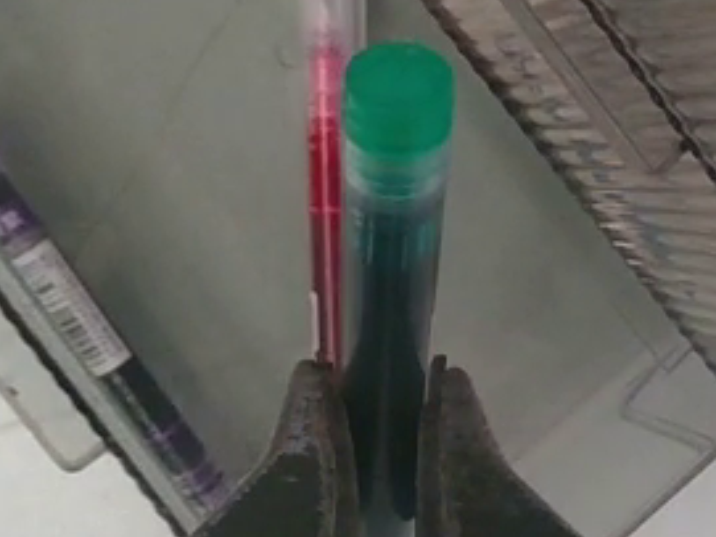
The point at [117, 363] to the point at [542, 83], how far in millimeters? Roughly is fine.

112 mm

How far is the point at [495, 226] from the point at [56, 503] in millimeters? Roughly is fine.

119 mm

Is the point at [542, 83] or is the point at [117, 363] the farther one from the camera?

the point at [117, 363]

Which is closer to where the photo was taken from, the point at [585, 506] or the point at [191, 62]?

the point at [191, 62]

